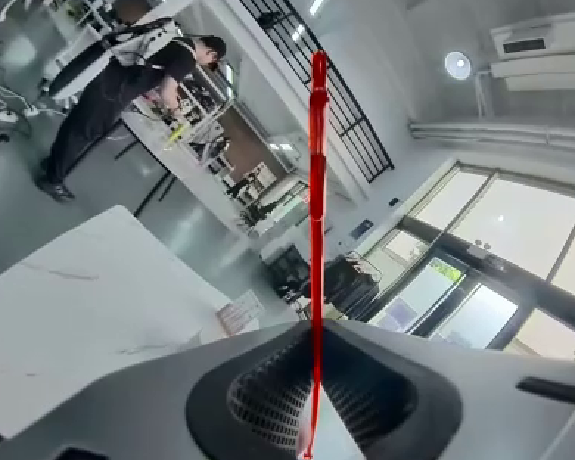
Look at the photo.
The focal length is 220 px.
What's the camera depth reading for the surface at (515, 273)? I need it in feet. Roughly is fine. Just the number.
=> 6
Estimate depth: the surface at (400, 167). I need it in feet. Roughly is fine. Just the number.
=> 15
Depth estimate for the surface at (466, 64), please. I need it in feet. Roughly is fine. Just the number.
=> 8
How far is the surface at (350, 170) from where the picture was taken? I need it in feet. Roughly is fine. Just the number.
=> 15
Could you tell me how far apart the surface at (350, 170) and the surface at (515, 273) really are? I need it in feet. Roughly is fine. Just the number.
=> 11
